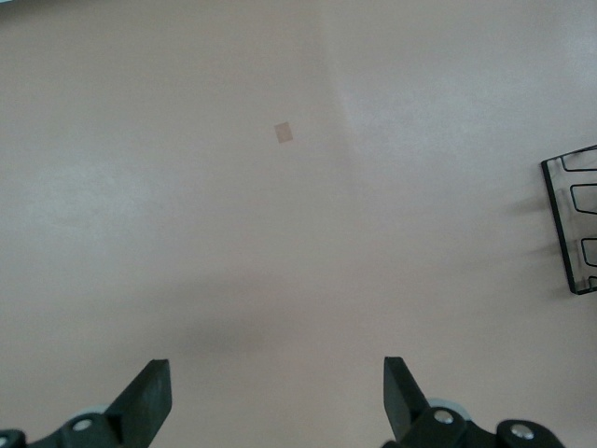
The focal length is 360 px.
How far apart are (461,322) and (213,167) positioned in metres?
0.481

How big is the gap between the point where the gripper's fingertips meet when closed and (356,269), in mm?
441

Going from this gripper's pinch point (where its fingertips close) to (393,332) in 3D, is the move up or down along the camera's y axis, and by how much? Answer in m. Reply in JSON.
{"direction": "down", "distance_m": 0.112}

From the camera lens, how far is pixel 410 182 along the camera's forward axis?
0.578 m

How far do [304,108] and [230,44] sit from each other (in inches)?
6.05

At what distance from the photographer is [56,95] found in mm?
581

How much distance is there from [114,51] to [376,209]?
48.9 centimetres

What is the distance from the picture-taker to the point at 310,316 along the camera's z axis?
0.603m

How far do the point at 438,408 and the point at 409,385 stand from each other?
0.014 metres

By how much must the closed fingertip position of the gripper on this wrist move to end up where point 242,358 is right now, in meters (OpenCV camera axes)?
(-0.089, 0.160, 0.449)

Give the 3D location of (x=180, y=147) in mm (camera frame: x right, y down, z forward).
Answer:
(-196, -131, 583)

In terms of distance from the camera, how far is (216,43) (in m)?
0.567

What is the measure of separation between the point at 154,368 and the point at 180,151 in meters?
0.498

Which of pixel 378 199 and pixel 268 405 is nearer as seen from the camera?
pixel 378 199

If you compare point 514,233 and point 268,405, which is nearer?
point 514,233

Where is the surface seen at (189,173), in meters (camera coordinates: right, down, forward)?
(-0.181, -0.089, 0.587)

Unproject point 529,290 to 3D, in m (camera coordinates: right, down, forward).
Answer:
(0.374, 0.103, 0.588)

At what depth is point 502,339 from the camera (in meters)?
0.597

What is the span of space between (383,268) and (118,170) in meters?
0.464

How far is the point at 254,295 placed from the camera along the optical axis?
0.603 m

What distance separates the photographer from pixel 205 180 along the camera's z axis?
0.587 metres

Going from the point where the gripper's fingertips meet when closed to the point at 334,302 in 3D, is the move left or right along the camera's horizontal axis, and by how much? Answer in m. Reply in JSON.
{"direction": "right", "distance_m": 0.065}

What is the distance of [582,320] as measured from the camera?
59.0cm

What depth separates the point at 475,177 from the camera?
1.885 ft
